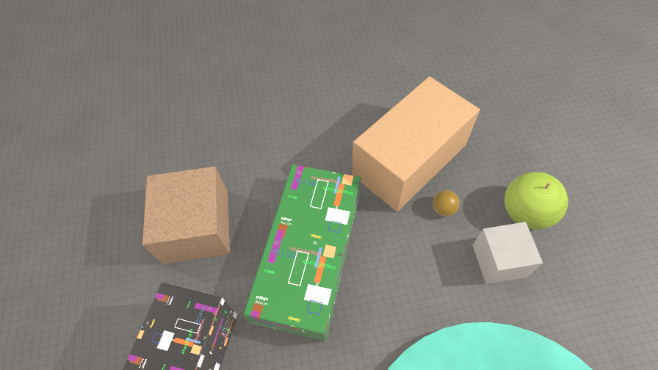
Can you tell if the spot at column 186, row 347 is more than 21 centimetres away from the camera?
Yes
What's the as-the-crow-flies distance from the box at pixel column 186, row 215 to the ball at pixel column 446, row 202? I need it in cm. Reply in plain English.
29.1 centimetres or so.
How far does the camera sit from the block at pixel column 507, row 252? I need it in cm. Reply in plain English.
Approximately 45.9 centimetres.
how far away is the box at pixel column 186, row 215 from the camera in this shot
I need it in cm. Reply in plain English.
It's about 47.8 centimetres away.
Report the depth value at the ball at pixel column 446, row 202. I need it in cm. Reply in plain English.
Approximately 51.0 centimetres.
